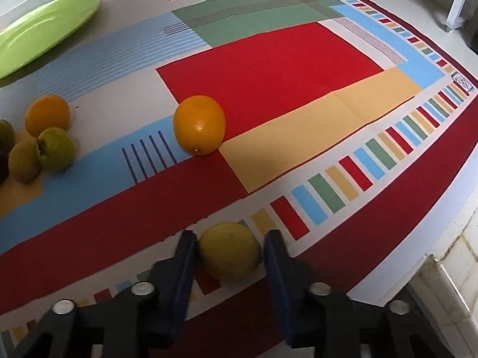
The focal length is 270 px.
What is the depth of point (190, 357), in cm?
9.9
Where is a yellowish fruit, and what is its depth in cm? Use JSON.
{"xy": [230, 252], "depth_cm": 10.8}
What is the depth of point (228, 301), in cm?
11.5
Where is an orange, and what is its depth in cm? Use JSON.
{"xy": [198, 118], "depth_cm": 14.6}
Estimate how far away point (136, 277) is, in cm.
12.2
